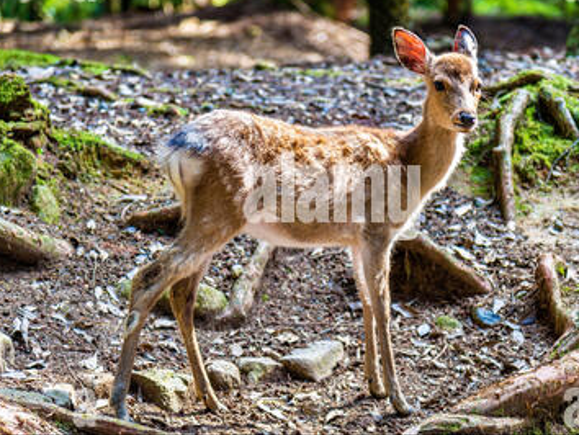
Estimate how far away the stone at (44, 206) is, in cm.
674.2
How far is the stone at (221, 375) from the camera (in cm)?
575.8
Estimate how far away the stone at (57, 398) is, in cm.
498.8
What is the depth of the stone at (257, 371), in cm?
593.8
